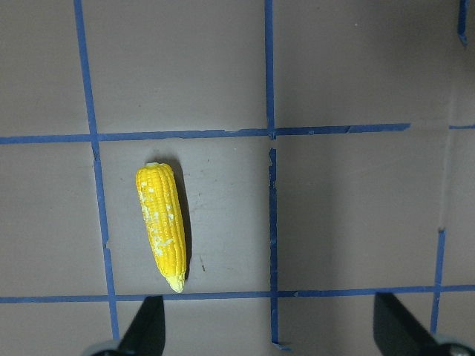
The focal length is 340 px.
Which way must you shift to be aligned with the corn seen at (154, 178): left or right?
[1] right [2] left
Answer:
2
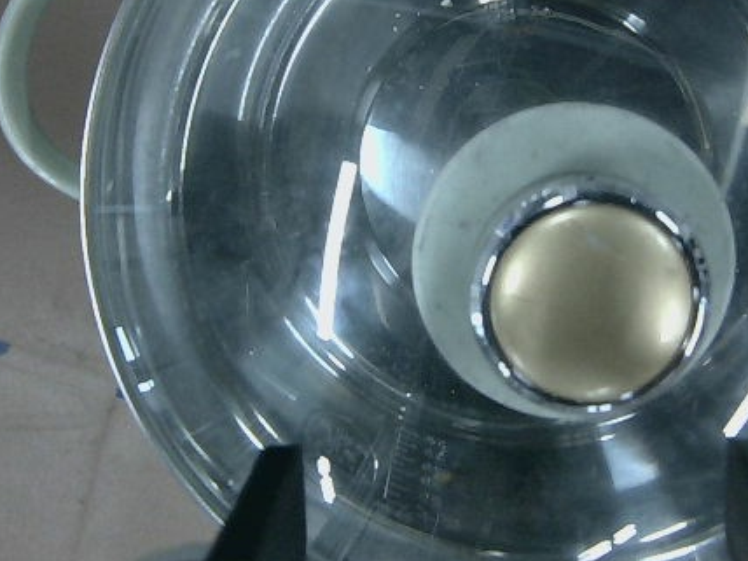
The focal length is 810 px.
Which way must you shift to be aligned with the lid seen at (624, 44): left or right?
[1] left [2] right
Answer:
2
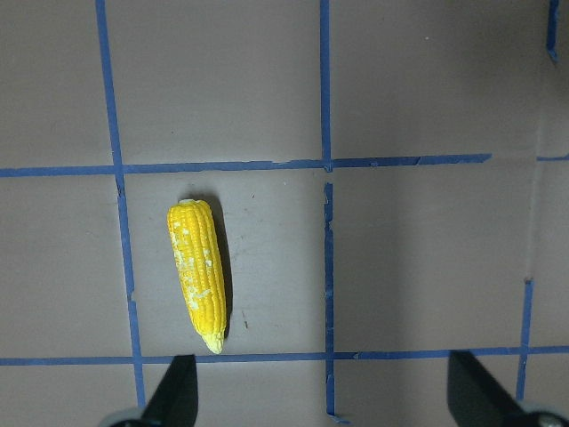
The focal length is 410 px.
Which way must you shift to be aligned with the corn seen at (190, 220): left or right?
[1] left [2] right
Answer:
1
